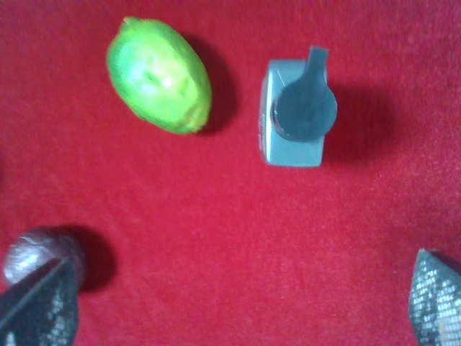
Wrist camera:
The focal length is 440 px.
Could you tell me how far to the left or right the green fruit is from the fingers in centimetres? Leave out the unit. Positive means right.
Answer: -4.7
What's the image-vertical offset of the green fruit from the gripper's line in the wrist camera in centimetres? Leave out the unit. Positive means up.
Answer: +2.1
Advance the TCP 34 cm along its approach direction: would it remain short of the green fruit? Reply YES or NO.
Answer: NO
